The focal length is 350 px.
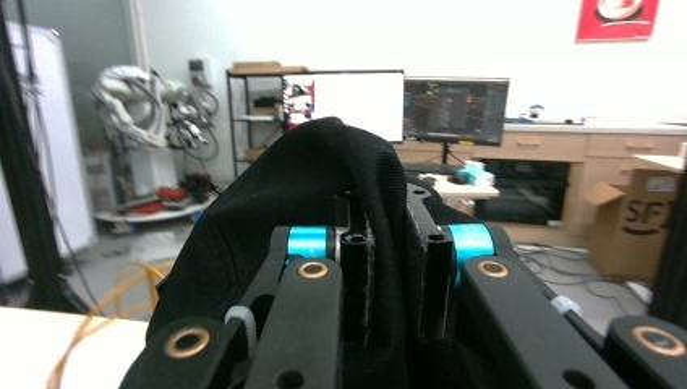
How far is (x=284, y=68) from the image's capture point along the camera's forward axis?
2.955m

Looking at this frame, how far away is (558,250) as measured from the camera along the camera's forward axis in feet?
7.986

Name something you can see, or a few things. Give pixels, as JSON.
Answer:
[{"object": "hat", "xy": [324, 187]}]

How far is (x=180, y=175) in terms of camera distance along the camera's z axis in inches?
129.11

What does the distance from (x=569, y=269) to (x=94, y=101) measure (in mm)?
3446

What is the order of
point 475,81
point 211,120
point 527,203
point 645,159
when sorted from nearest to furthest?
point 475,81
point 645,159
point 527,203
point 211,120

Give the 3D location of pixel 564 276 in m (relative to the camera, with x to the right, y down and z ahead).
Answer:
(1.321, 0.483, 2.080)

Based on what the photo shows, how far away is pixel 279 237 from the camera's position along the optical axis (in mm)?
87

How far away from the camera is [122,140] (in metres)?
2.720

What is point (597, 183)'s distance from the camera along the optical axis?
2342 mm

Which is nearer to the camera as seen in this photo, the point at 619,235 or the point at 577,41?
the point at 619,235

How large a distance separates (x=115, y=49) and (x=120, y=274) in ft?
6.709

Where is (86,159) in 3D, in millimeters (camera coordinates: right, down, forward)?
(-1867, -259, 2545)

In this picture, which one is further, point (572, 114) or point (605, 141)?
point (572, 114)

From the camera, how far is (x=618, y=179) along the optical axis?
7.570 ft

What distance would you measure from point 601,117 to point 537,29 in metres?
0.836

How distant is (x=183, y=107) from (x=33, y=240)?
1.976m

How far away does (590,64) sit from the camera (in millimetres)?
2618
